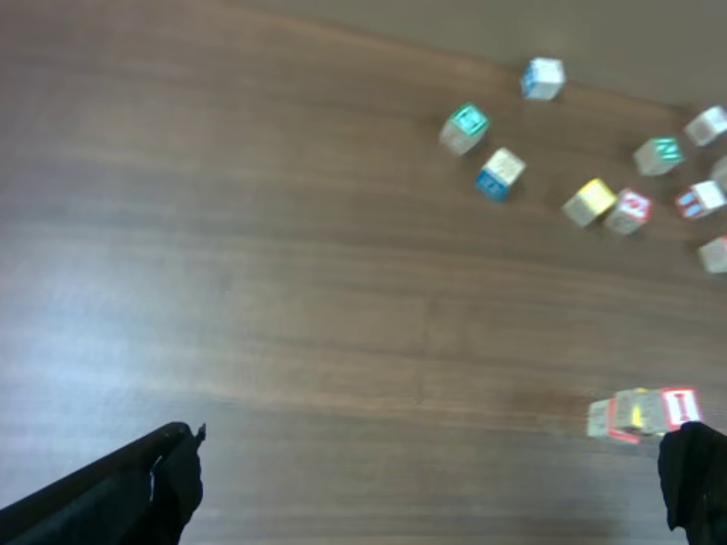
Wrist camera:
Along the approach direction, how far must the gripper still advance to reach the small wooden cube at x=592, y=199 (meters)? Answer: Along the tool axis, the small wooden cube at x=592, y=199 sits beyond the tool tip by 0.385m.
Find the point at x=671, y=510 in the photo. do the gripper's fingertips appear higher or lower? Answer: In the photo, the gripper's fingertips appear higher than the point at x=671, y=510.
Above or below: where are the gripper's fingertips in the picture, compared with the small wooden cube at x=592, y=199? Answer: In the picture, the gripper's fingertips are below the small wooden cube at x=592, y=199.
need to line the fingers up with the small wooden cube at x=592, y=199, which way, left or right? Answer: To bring the tool in line with the small wooden cube at x=592, y=199, nudge it right.
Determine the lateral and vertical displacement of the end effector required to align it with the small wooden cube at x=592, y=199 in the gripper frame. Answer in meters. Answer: The in-plane displacement from the gripper axis to the small wooden cube at x=592, y=199 amounts to 0.148m to the right and 0.071m down.
